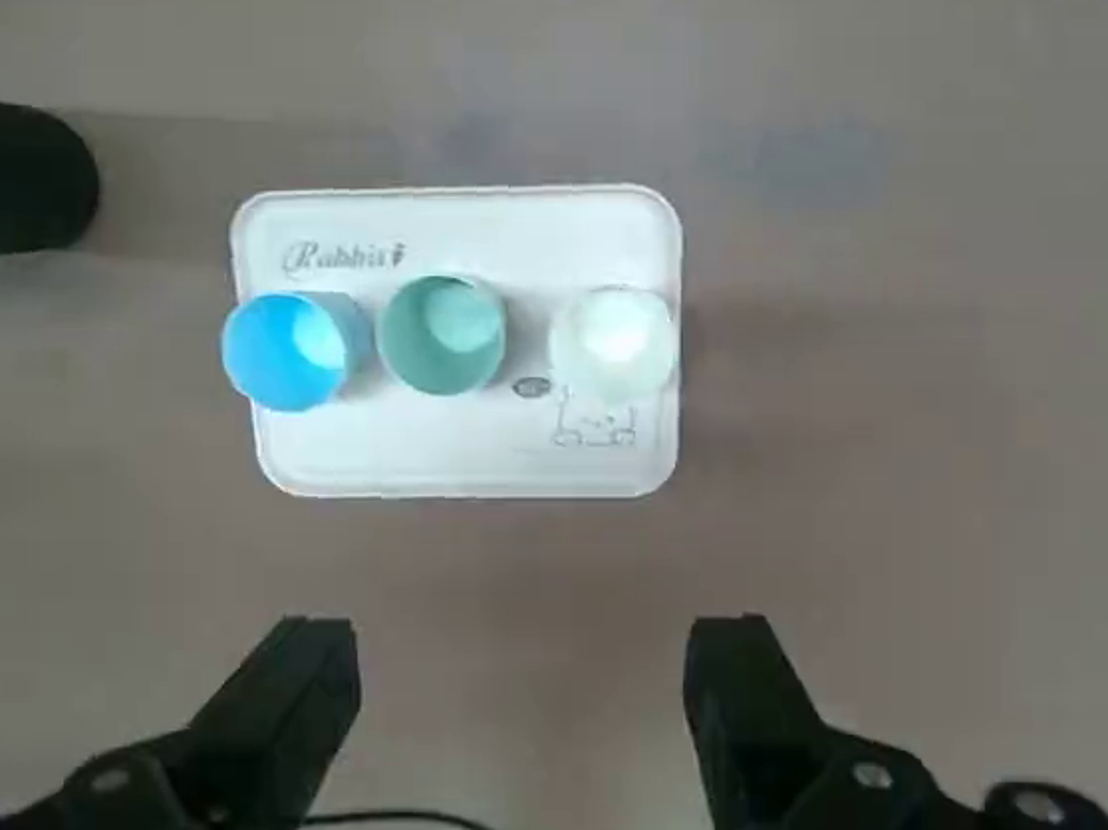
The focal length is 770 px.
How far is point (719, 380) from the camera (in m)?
0.55
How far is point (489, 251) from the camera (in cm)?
53.3
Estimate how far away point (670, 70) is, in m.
0.50
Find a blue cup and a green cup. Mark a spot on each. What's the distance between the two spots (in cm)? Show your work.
Blue cup: pixel (296, 346), depth ~ 50.5 cm
Green cup: pixel (441, 330), depth ~ 53.8 cm
Gap across the image ~ 9.1 cm
Depth gap = 53.8 - 50.5 = 3.3 cm
Distance = sqrt(gap across the image**2 + depth gap**2) = sqrt(9.1**2 + 3.3**2) = 9.7 cm
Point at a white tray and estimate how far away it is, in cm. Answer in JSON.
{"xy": [543, 245], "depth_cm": 53.1}
